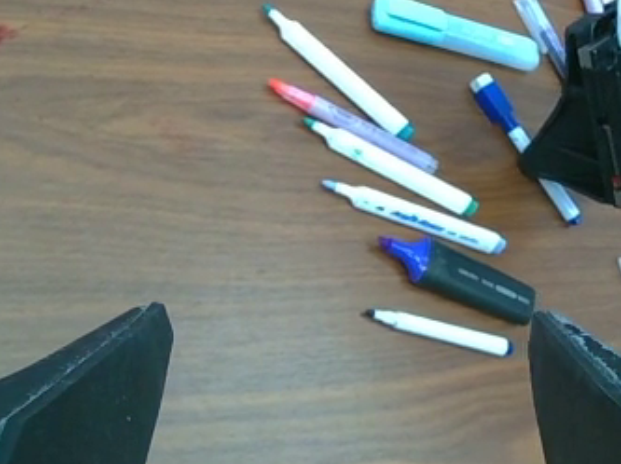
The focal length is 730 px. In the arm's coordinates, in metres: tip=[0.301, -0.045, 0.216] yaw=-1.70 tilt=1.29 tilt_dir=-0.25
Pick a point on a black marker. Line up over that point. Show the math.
Black marker: pixel (439, 271)
Spot straight below the gripper: (178, 433)
Offset right in the picture ≈ 0.124 m
Offset up in the picture ≈ 0.087 m
Picture right, in the arm's axes = (cos(yaw), sin(yaw)) = (cos(-1.70), sin(-1.70)) = (-0.129, -0.992)
Picture up, in the arm's axes = (-sin(yaw), cos(yaw)) = (0.992, -0.129)
Move = offset right × picture right + offset up × picture up = 0.124 × (-0.129, -0.992) + 0.087 × (0.992, -0.129) = (0.070, -0.134) m
New position = tip + move = (0.301, -0.045) + (0.070, -0.134) = (0.371, -0.179) m
Distance to move = √(0.070² + (-0.134)²) = 0.151 m
Lined up already (within 0.02 m)? 0.151 ≥ 0.02, so no
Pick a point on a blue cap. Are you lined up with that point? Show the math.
Blue cap: pixel (493, 99)
Spot straight below the gripper: (178, 433)
Offset right in the picture ≈ 0.166 m
Offset up in the picture ≈ 0.204 m
Picture right, in the arm's axes = (cos(yaw), sin(yaw)) = (cos(-1.70), sin(-1.70)) = (-0.129, -0.992)
Picture up, in the arm's axes = (-sin(yaw), cos(yaw)) = (0.992, -0.129)
Move = offset right × picture right + offset up × picture up = 0.166 × (-0.129, -0.992) + 0.204 × (0.992, -0.129) = (0.181, -0.191) m
New position = tip + move = (0.301, -0.045) + (0.181, -0.191) = (0.482, -0.236) m
Distance to move = √(0.181² + (-0.191)²) = 0.263 m
Lined up (within 0.02 m)? 0.263 ≥ 0.02, so no
